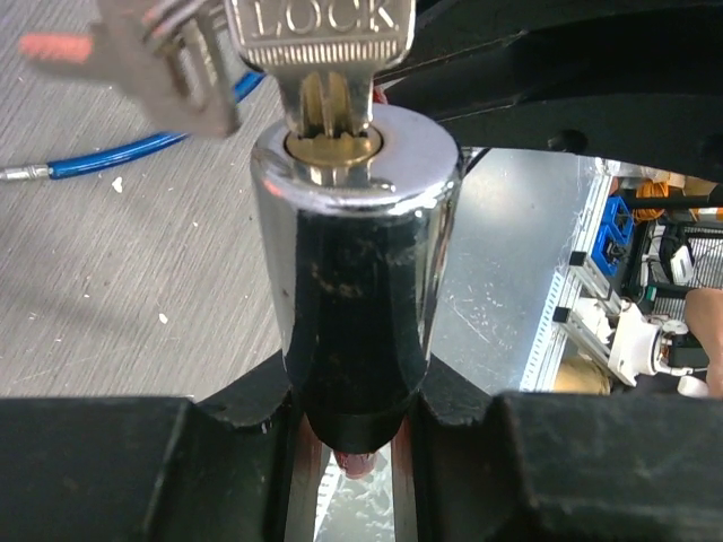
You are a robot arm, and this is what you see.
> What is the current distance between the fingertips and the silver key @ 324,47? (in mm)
Something like 105 millimetres.
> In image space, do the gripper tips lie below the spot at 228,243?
Yes.
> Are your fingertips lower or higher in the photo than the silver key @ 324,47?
The fingertips are lower in the photo.
